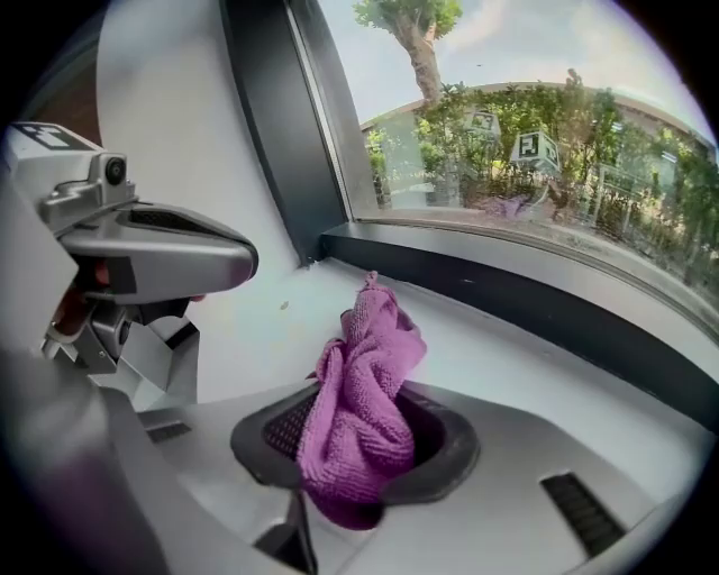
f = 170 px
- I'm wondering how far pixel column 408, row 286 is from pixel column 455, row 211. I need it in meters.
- It's about 0.124 m.
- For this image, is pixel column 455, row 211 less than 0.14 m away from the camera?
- nope
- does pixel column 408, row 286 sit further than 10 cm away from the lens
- yep
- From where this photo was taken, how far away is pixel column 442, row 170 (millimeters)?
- The depth is 186 mm.
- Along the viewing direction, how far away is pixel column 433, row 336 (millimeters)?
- The camera is 148 mm from pixel column 433, row 336.
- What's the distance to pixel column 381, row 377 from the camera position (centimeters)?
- It's roughly 8.3 cm from the lens.
